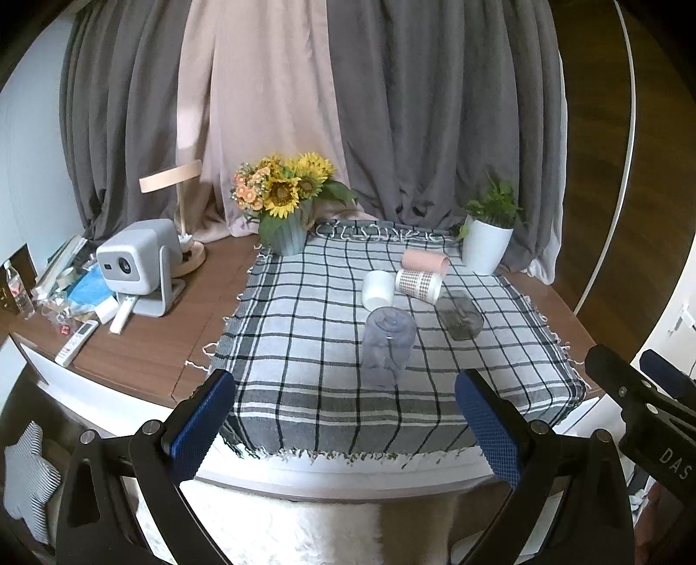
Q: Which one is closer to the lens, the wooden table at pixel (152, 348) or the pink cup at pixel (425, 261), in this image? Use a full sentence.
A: Of the pink cup at pixel (425, 261) and the wooden table at pixel (152, 348), the one nearer the lens is the wooden table.
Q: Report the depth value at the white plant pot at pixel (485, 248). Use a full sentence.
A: The range from the camera to the white plant pot at pixel (485, 248) is 63.4 centimeters.
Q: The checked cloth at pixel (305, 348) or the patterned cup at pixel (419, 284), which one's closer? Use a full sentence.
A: Between the patterned cup at pixel (419, 284) and the checked cloth at pixel (305, 348), the lens is nearest to the checked cloth.
